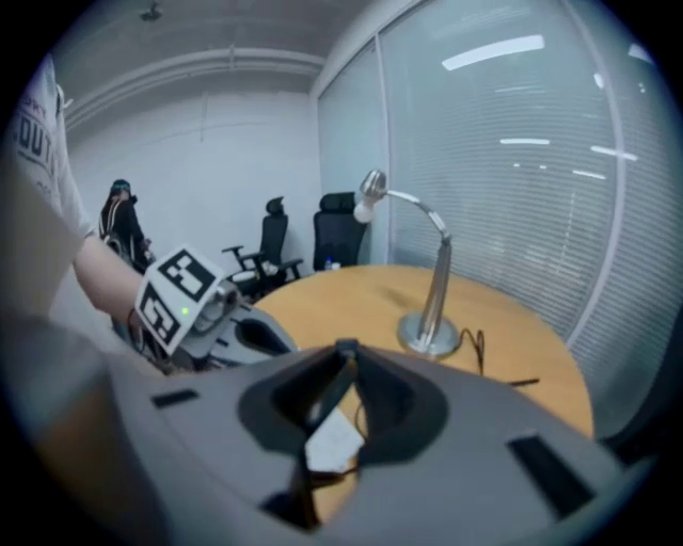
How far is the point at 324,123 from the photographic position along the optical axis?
4.569 feet

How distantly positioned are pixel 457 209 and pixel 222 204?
2.134 m

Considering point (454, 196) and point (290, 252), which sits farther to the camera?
point (290, 252)

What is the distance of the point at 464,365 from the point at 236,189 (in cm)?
223.2

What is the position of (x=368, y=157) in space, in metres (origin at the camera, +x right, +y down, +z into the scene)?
(0.173, -0.808, 1.024)

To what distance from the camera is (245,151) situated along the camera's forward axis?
1.426m

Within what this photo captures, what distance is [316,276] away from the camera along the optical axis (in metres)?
0.728

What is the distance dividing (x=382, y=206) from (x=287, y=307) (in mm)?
899

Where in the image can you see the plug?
(343, 347)

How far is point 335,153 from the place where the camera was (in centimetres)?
137.2

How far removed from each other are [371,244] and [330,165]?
992mm

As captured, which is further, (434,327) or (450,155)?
(450,155)

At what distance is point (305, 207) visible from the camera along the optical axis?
6.101 ft

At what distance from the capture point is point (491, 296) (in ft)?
1.619

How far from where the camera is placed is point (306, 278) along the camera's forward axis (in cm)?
71.1

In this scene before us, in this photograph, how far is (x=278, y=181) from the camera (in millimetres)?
1668

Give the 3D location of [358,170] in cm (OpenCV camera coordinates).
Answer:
(10.6, -78.8, 116.6)

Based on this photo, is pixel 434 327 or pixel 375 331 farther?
pixel 375 331
